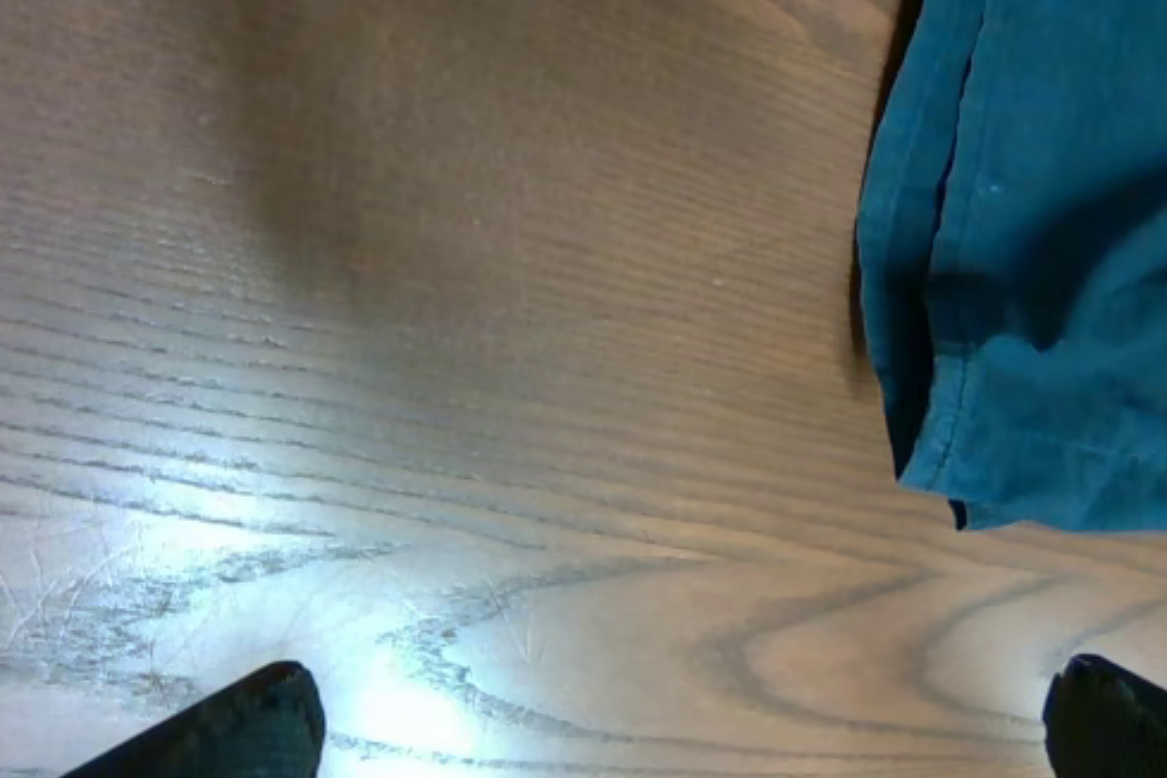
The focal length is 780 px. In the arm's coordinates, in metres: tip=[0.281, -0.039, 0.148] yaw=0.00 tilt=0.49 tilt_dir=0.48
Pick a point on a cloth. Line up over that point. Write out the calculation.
Cloth: at (1149, 232)
Spot straight below the gripper: (457, 423)
Offset right in the picture ≈ 0.279 m
Offset up in the picture ≈ 0.061 m
Picture right, in the arm's axes = (cos(yaw), sin(yaw)) = (cos(0.00), sin(0.00)) = (1.000, 0.000)
Picture up, in the arm's axes = (-sin(yaw), cos(yaw)) = (0.000, 1.000)
Move = offset right · picture right + offset up · picture up = 0.279 · (1.000, 0.000) + 0.061 · (0.000, 1.000) = (0.279, 0.061) m
New position = tip + move = (0.281, -0.039) + (0.279, 0.061) = (0.560, 0.022) m
Length of the move = √(0.279² + 0.061²) = 0.286 m
Already lined up (within 0.02 m)? 0.286 ≥ 0.02, so no
